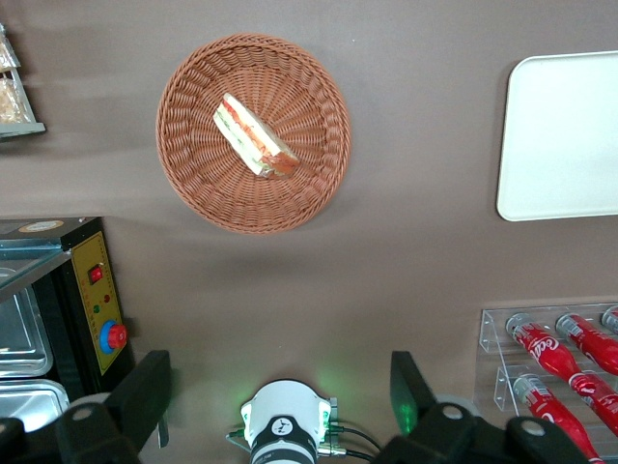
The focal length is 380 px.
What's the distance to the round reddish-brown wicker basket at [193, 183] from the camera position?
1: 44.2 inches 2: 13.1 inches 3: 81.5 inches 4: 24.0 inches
4
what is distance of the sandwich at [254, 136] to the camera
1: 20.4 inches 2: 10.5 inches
1
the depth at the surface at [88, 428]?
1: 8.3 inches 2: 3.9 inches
2
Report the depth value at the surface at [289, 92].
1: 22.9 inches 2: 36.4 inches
1
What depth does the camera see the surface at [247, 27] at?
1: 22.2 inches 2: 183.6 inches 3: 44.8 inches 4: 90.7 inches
1
